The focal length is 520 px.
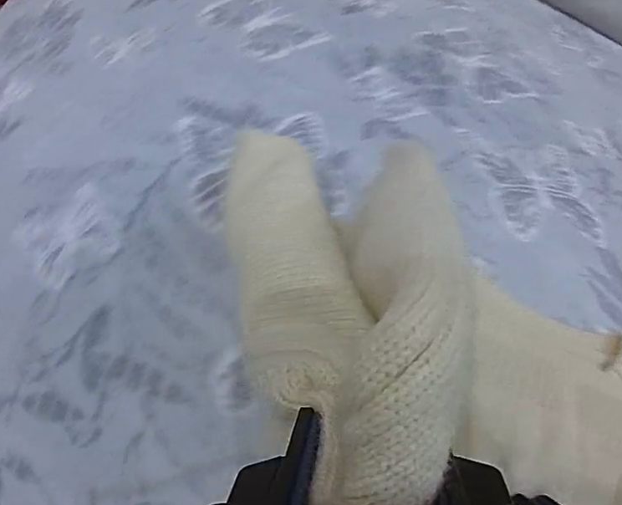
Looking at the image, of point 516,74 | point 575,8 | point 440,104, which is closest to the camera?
point 440,104

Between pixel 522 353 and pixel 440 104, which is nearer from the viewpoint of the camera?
pixel 522 353

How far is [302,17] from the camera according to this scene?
523mm

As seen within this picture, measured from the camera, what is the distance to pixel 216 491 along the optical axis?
9.32 inches

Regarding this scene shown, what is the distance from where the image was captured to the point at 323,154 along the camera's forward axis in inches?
15.72

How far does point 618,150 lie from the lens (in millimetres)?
552

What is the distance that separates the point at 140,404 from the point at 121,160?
6.88 inches

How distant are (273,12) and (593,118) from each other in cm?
41.9

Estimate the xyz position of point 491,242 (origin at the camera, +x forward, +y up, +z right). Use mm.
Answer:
(389, 9, 141)

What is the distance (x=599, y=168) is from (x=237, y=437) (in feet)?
1.58

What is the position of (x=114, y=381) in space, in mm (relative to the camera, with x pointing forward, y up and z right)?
(257, -67, -106)

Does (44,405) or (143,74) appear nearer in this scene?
(44,405)

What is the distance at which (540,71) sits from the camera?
0.62m

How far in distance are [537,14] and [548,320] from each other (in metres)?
0.67

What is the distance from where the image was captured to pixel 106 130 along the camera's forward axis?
1.177 feet

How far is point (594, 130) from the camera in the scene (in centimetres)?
56.1

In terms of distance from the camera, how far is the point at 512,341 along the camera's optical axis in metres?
0.31

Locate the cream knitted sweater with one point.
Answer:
[377,398]

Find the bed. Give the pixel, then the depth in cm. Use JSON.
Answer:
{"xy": [38, 212], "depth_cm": 30.4}
